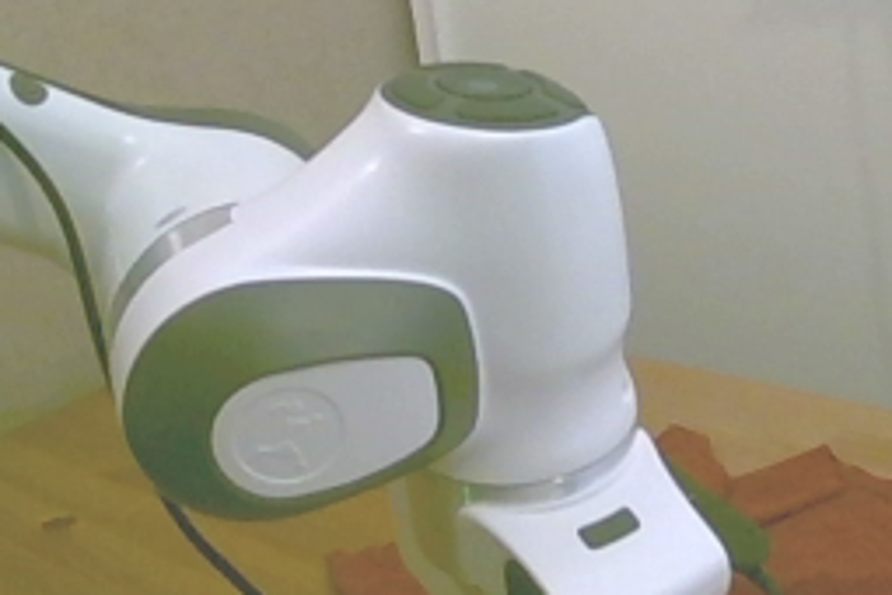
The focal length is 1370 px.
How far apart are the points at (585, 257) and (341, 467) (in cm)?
10.2
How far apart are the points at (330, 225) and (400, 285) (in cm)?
2.8
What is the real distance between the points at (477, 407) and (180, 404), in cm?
9.5
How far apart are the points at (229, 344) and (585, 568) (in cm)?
14.3
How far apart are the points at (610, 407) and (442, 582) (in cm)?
14.7
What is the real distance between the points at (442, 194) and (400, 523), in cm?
23.2
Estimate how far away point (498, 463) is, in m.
0.462
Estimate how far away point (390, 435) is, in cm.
42.1
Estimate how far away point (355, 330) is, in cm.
40.8
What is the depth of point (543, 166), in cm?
43.2
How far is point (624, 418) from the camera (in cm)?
48.3
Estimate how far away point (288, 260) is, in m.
0.417
